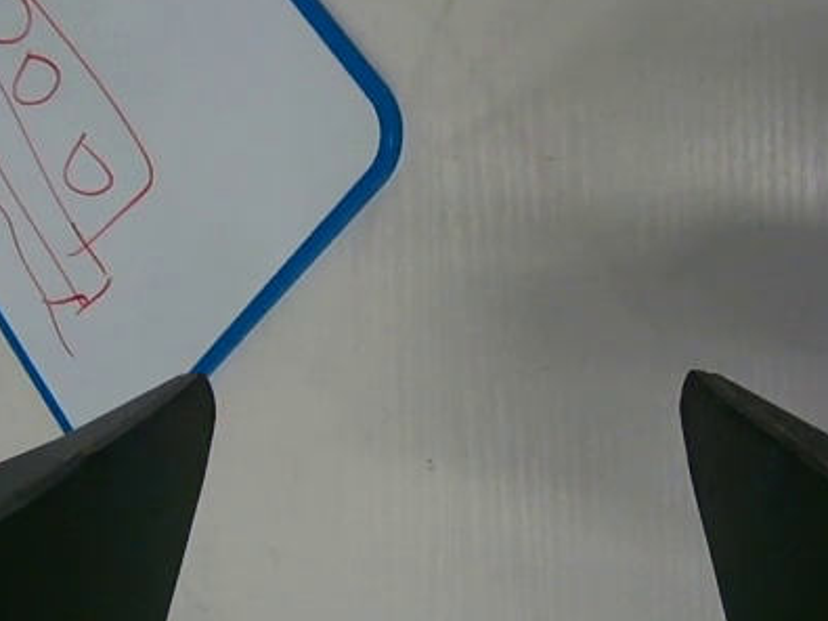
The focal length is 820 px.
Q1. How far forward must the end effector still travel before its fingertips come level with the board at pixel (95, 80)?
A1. 17.9 centimetres more.

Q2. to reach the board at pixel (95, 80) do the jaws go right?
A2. No.

